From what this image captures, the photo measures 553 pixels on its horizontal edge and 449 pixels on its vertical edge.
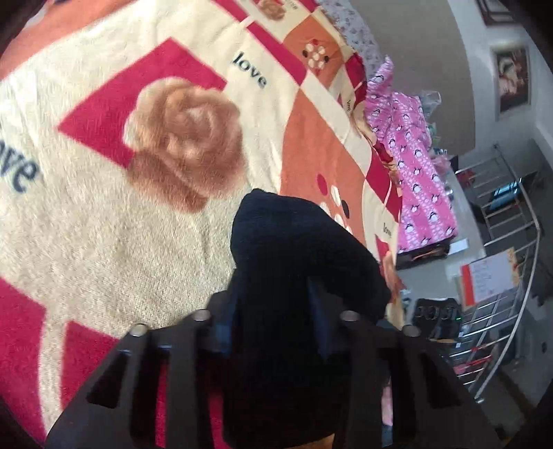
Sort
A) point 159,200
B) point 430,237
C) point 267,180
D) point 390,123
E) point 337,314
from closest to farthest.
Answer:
point 337,314 → point 159,200 → point 267,180 → point 430,237 → point 390,123

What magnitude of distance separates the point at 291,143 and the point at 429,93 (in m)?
1.623

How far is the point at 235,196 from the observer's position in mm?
156

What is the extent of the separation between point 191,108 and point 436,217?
1082 mm

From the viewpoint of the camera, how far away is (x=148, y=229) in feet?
0.325

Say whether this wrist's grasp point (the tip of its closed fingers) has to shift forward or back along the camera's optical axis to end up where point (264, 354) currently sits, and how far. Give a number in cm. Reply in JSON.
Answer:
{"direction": "back", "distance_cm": 4.0}

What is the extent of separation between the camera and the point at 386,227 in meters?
0.519

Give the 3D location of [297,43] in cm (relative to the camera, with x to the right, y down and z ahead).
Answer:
(7.3, -55.9, 47.1)

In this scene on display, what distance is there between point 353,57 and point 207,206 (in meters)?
0.955

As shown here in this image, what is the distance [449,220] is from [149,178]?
3.684ft

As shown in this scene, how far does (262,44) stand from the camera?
0.212m

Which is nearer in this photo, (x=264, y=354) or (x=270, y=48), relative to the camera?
(x=264, y=354)

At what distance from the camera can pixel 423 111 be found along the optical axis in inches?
44.35

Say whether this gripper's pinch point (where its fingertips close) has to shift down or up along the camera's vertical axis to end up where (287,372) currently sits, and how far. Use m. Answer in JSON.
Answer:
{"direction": "down", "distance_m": 0.035}

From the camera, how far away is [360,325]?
0.074 m

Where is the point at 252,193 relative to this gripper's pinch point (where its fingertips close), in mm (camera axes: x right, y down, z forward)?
(-16, -60, 32)

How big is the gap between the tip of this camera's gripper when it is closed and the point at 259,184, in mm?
91

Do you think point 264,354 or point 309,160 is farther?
point 309,160

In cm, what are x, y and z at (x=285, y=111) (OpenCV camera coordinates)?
(1.5, -14.7, 24.7)

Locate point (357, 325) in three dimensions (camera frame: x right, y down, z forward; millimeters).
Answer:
(34, 40, 74)

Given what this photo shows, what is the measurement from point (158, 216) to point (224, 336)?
74mm

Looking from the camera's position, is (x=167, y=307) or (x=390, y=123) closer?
(x=167, y=307)

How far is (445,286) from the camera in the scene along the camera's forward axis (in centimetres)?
137.2

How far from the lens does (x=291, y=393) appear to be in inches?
3.05

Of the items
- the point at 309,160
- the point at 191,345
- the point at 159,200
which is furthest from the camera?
the point at 309,160

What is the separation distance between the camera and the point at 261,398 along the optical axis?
2.98 inches
